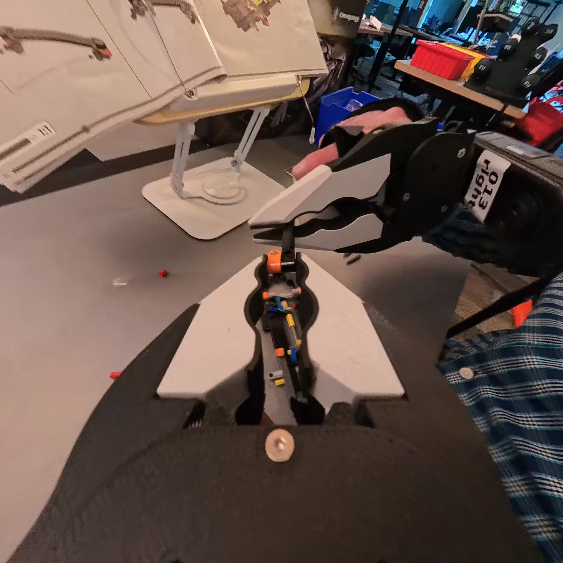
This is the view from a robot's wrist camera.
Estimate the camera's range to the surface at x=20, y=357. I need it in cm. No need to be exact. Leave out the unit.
22
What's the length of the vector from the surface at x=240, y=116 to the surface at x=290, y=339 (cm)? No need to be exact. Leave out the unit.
50
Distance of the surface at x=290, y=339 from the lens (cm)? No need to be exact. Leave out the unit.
29
